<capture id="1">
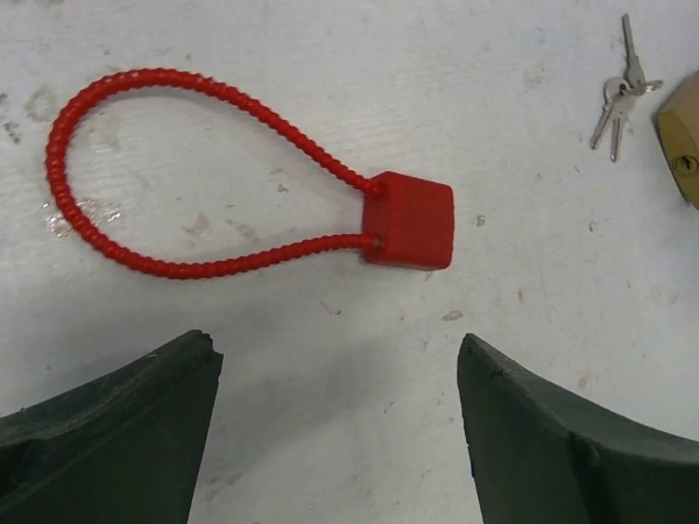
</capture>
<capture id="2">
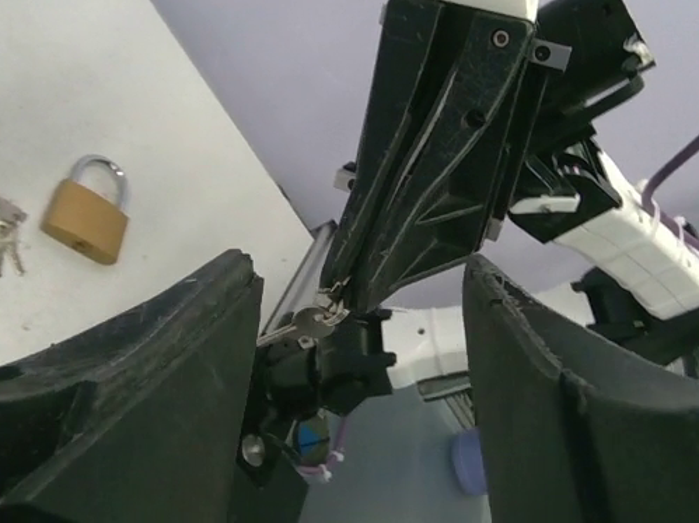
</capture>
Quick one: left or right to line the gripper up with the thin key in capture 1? right
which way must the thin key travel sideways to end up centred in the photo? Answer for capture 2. right
